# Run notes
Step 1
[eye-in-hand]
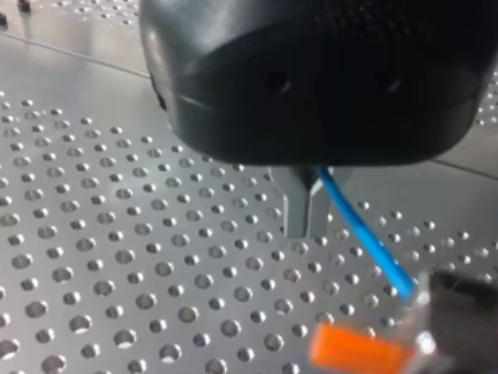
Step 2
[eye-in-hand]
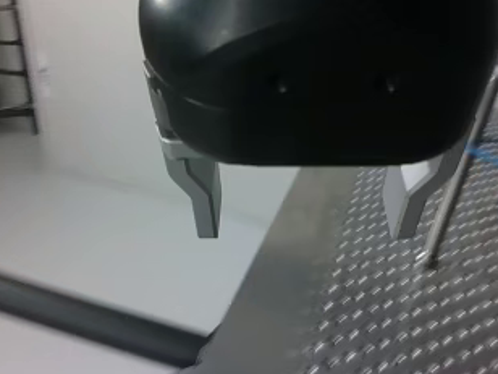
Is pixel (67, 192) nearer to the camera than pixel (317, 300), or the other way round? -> Going with pixel (317, 300).
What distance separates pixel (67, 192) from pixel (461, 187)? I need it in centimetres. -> roughly 148.0 centimeters
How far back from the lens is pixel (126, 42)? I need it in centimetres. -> Estimated at 142.8 centimeters.
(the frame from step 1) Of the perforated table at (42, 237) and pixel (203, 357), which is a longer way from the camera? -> The more distant is the perforated table at (42, 237).
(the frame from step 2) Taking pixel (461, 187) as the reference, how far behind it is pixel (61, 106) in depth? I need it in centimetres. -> Pixel (61, 106) is farther by 125.0 centimeters.
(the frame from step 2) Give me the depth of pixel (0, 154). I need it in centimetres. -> That's 180.6 centimeters.
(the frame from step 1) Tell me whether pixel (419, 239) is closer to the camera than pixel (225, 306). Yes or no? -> No.
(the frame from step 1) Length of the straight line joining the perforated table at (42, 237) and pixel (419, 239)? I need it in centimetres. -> That's roughly 20.1 centimeters.
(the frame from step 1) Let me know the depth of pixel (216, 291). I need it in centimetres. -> It's 23.0 centimeters away.
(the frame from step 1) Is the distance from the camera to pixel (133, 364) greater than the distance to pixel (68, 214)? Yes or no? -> No.
